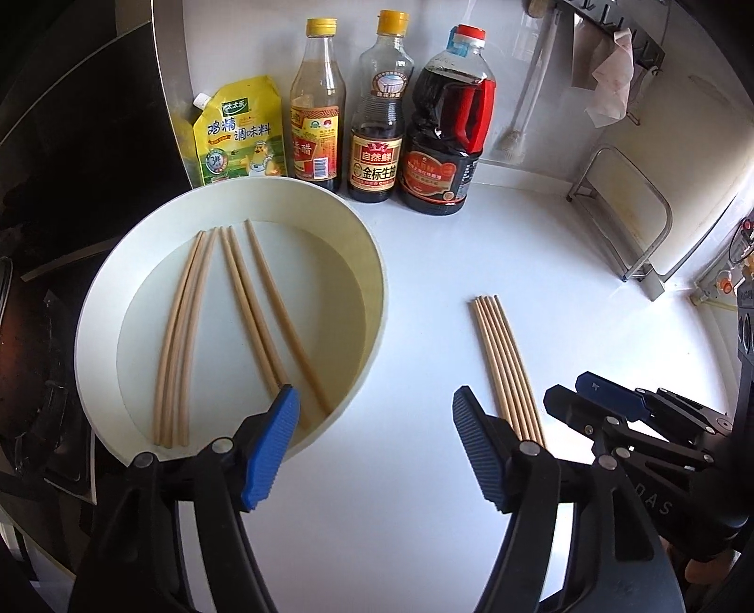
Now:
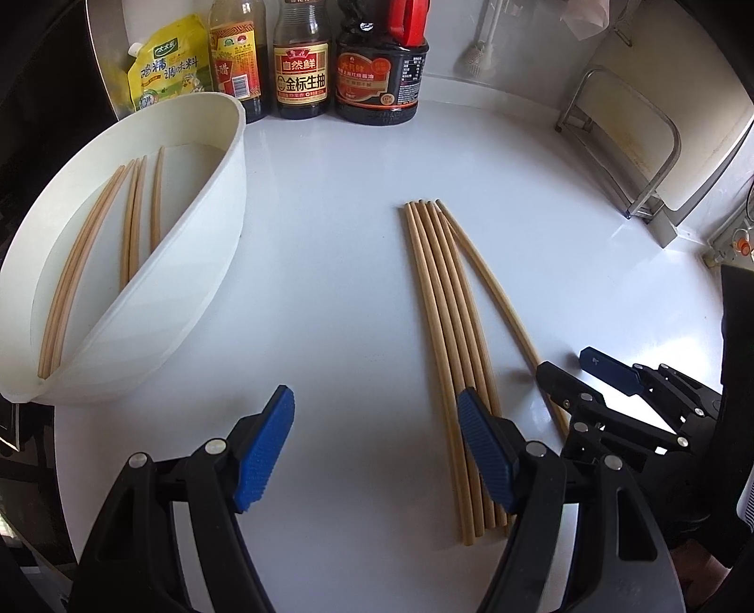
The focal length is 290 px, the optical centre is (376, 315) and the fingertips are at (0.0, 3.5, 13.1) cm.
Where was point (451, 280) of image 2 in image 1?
[510, 356]
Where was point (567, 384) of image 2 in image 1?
[587, 407]
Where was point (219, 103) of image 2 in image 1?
[316, 193]
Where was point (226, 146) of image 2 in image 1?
[324, 234]
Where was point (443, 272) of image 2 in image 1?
[504, 352]
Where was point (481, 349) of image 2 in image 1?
[533, 405]
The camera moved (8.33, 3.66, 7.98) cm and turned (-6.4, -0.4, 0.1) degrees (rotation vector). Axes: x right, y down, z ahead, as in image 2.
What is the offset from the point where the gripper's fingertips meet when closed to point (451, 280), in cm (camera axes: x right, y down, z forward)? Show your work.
In image 1: (510, 356)
Lens distortion: too large to triangulate
Estimated depth ≈ 19.1 cm
Right of the camera ≈ 5.1 cm
Down from the camera ≈ -2.4 cm
From the fingertips = (right, down, depth) − fingertips = (5.1, -2.4, 19.1) − (0.0, 3.5, 13.1) = (5.1, -5.9, 6.0) cm
Is that point where the fingertips would close? no
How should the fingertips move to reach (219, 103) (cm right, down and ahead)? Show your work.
In image 1: (316, 193)
Lens distortion: too large to triangulate
Estimated depth ≈ 16.4 cm
Right of the camera ≈ -13.0 cm
Down from the camera ≈ -17.4 cm
From the fingertips = (right, down, depth) − fingertips = (-13.0, -17.4, 16.4) − (0.0, 3.5, 13.1) = (-13.0, -20.9, 3.3) cm
Is that point where the fingertips would close? no
